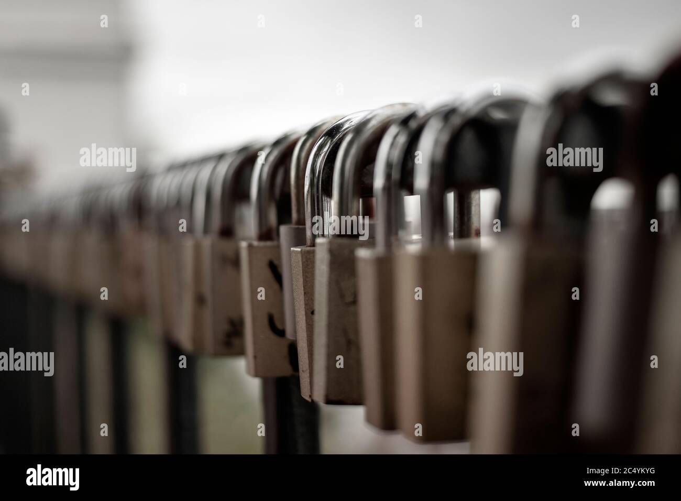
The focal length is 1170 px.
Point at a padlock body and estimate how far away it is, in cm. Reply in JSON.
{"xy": [528, 332], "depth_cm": 19.1}
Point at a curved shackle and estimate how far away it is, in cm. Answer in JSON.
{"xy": [570, 154], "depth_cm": 19.3}
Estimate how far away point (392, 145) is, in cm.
23.6
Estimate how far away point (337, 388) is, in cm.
25.2
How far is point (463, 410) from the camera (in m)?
0.227
